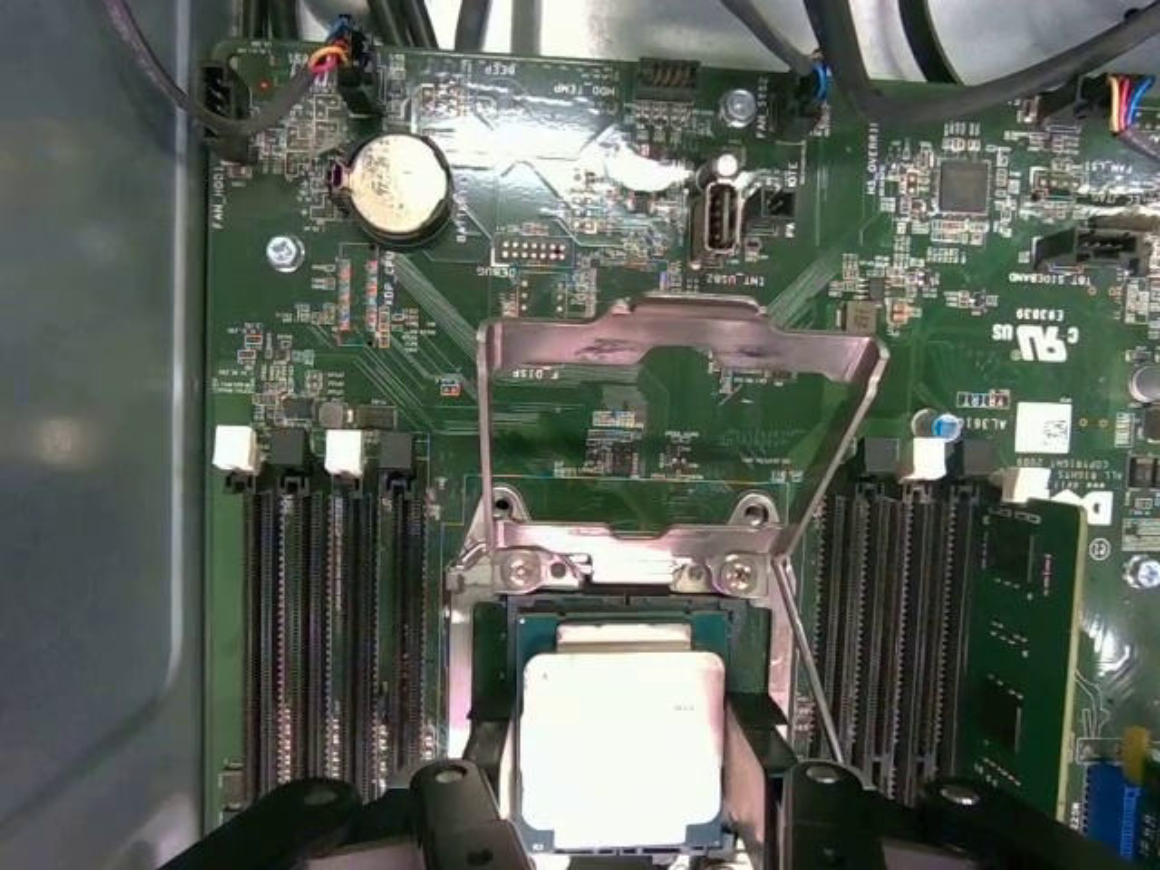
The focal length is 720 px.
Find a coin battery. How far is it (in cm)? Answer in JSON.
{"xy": [401, 187], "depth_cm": 14.6}
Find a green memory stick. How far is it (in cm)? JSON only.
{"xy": [1024, 655], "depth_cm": 14.2}
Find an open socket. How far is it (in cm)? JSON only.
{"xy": [617, 571], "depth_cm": 15.2}
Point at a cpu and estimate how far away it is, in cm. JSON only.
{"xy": [620, 744], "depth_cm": 14.5}
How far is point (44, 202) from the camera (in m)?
0.103
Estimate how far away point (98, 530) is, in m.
0.120
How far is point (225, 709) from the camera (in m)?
0.154
